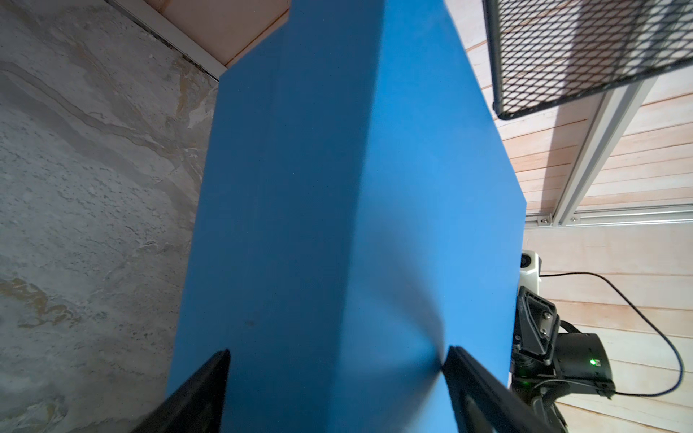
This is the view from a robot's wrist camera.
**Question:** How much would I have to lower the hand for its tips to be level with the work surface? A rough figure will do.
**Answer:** The tips are 0.20 meters up.

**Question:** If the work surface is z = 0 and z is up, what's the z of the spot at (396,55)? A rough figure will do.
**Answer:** Its height is 0.24 meters.

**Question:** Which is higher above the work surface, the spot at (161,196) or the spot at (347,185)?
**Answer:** The spot at (347,185) is higher.

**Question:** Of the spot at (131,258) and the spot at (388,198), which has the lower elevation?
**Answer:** The spot at (131,258) is lower.

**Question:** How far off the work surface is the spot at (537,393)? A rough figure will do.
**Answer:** Its height is 0.27 meters.

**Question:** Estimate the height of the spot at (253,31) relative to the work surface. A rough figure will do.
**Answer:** Its height is 0.06 meters.

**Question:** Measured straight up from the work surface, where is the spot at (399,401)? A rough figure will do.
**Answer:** Its height is 0.23 meters.

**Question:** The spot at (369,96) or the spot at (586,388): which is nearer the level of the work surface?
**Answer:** It's the spot at (369,96).

